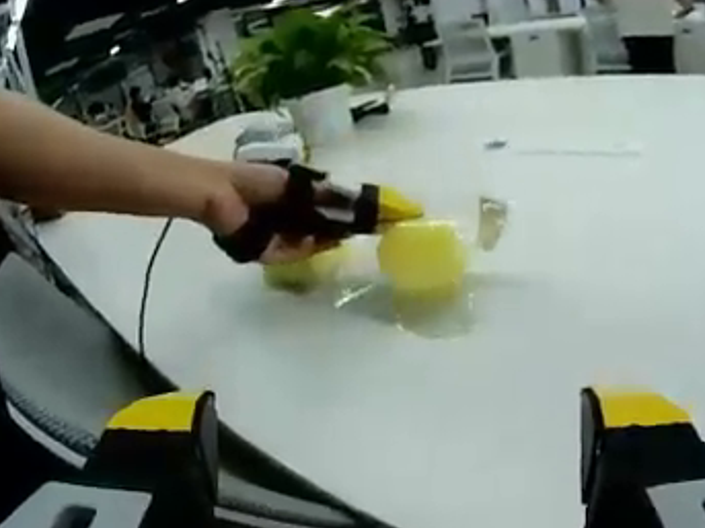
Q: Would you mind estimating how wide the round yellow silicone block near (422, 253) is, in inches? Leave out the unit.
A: 3.1
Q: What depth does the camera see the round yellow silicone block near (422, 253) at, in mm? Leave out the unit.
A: 374
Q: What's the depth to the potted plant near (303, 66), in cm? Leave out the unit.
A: 90.7
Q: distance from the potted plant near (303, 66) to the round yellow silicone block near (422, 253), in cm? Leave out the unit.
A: 67.4
